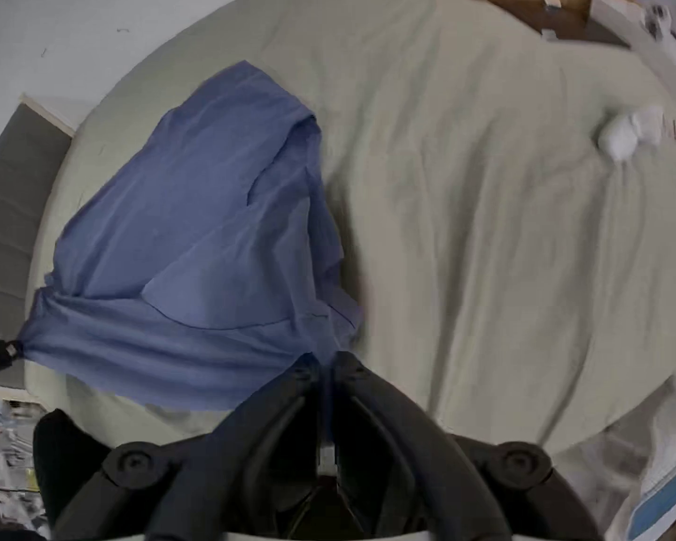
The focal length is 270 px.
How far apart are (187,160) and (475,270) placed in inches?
12.65

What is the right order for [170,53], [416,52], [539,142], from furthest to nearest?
1. [170,53]
2. [416,52]
3. [539,142]

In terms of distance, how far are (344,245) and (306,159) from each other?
95mm

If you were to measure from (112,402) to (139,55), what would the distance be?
1.137 m

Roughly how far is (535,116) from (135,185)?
49.6cm

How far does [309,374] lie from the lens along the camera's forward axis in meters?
0.091

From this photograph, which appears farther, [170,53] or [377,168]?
[170,53]

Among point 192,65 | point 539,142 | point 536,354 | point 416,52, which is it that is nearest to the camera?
point 536,354

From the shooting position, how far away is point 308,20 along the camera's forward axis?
1.066 ft

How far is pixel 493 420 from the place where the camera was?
0.488ft

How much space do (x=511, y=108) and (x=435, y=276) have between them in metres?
0.194

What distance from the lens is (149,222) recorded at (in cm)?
27.5

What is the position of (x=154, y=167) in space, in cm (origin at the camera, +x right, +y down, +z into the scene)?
(-24.4, -13.3, 28.1)

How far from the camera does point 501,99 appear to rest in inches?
7.97

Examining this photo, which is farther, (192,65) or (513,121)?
(192,65)

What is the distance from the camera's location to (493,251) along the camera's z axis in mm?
175

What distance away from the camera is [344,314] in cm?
19.1

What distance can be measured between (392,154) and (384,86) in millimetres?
99

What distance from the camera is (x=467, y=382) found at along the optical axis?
160 mm

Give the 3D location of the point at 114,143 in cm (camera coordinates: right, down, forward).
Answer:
(-51.3, -28.1, 41.7)

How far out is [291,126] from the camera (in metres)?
0.244

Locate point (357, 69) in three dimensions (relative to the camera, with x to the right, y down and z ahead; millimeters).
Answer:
(26, -238, 257)

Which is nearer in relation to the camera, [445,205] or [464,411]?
[464,411]
